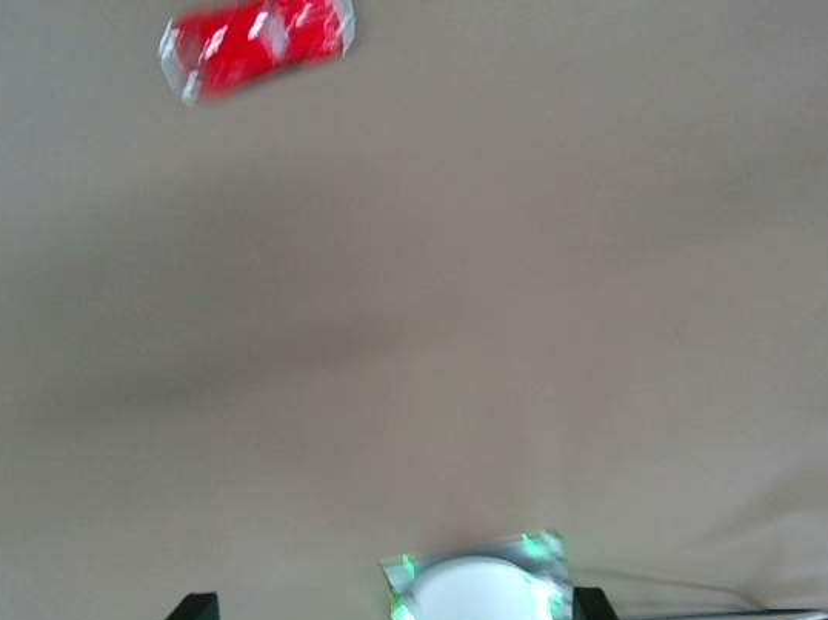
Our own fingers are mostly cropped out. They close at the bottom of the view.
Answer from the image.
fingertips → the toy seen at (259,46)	35.7 centimetres.
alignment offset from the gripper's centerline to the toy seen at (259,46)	Left by 10.3 centimetres, then up by 25.1 centimetres.
